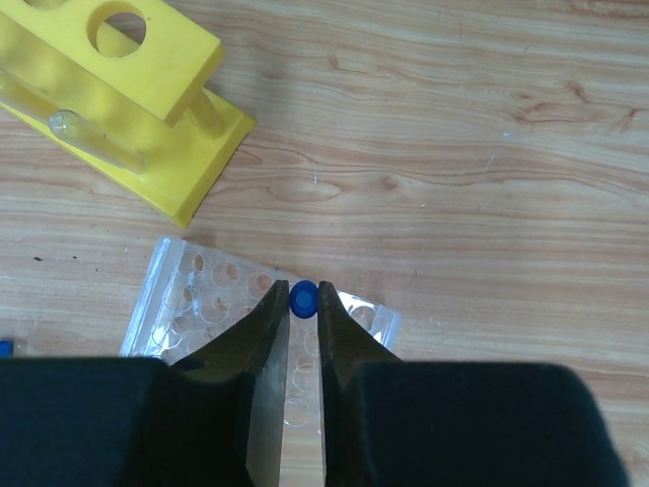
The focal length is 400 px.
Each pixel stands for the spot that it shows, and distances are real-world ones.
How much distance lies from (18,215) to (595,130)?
14.36 inches

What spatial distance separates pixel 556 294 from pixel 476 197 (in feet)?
0.265

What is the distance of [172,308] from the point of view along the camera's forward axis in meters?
0.213

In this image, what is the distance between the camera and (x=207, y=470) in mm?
52

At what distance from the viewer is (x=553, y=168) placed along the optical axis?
0.832 ft

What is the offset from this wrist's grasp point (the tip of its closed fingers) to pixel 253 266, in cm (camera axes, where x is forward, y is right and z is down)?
(8.8, -3.5, -0.4)

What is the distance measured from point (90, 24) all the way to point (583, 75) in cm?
28.4

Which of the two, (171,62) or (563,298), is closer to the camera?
(171,62)

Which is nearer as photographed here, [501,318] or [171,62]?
[171,62]

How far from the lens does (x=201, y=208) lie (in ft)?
0.779

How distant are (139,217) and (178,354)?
85mm

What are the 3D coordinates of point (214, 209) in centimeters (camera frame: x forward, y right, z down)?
(23.8, -6.5, -1.9)

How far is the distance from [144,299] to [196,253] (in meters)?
0.038

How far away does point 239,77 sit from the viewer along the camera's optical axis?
0.796 feet

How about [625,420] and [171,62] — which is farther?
[625,420]

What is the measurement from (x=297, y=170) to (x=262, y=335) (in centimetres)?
16.2

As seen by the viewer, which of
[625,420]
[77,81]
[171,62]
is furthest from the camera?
[625,420]

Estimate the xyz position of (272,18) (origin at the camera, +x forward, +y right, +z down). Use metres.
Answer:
(0.246, -0.031, -0.139)

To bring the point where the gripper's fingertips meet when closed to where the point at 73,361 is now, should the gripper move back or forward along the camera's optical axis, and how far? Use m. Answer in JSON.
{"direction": "back", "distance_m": 0.116}

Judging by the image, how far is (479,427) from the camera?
0.098 feet

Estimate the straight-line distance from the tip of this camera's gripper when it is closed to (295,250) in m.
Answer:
0.092

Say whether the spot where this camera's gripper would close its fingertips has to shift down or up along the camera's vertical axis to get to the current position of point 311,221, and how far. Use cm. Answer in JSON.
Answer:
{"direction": "up", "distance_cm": 3.1}

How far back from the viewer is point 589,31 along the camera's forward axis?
0.851 ft

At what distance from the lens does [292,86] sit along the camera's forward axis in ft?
0.802

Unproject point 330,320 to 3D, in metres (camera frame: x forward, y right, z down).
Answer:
(0.105, 0.002, 0.021)

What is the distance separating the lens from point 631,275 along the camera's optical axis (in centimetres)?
25.4

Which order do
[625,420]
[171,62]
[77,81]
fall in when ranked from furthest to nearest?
[625,420] > [77,81] > [171,62]
